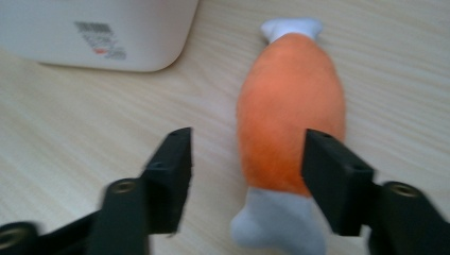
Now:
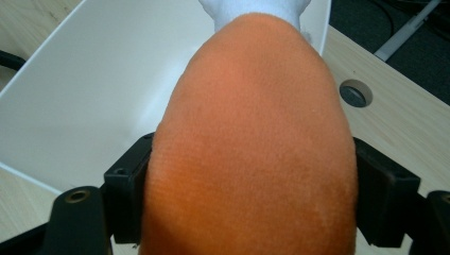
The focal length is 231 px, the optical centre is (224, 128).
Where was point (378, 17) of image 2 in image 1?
out of view
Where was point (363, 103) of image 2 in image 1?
out of view
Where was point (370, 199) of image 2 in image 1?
on the gripper
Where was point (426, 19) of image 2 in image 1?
out of view
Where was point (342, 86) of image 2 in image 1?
out of view
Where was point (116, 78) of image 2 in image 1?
out of view
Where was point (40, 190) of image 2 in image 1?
out of view
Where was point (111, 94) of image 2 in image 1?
out of view
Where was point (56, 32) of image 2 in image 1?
out of view
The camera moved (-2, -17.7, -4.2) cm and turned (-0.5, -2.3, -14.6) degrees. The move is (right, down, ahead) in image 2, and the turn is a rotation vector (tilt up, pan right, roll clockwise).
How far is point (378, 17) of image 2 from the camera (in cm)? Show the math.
In image 1: out of view, so can't triangulate
Depth by eye ≈ 141.3 cm
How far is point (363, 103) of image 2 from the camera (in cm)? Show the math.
In image 1: out of view, so can't triangulate
Depth by eye ≈ 34.0 cm
